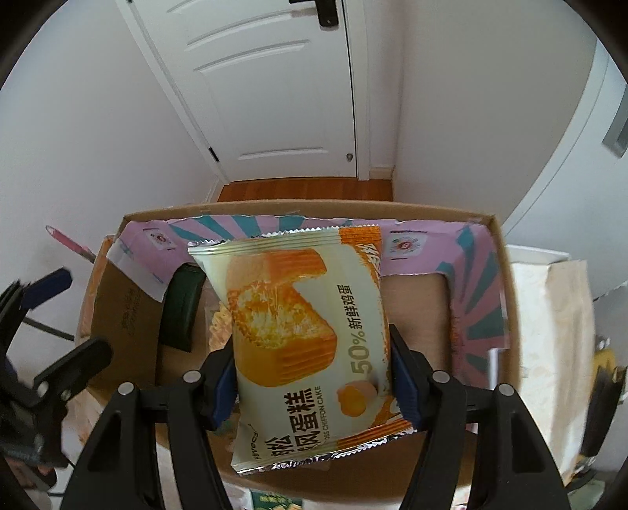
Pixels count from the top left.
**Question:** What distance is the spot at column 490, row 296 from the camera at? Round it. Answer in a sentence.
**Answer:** In camera coordinates, the spot at column 490, row 296 has a depth of 12 centimetres.

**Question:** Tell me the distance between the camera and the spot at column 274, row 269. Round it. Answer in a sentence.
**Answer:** The estimated depth of the spot at column 274, row 269 from the camera is 10 centimetres.

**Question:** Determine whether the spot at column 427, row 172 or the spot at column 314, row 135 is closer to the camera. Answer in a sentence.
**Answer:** In this photo, of the spot at column 427, row 172 and the spot at column 314, row 135, the one closer to the camera is the spot at column 427, row 172.

